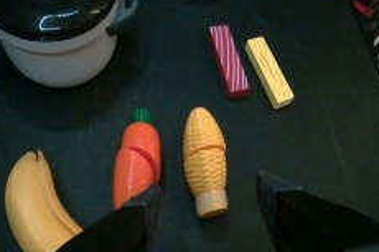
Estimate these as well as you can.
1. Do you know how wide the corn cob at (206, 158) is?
Roughly 0.037 m.
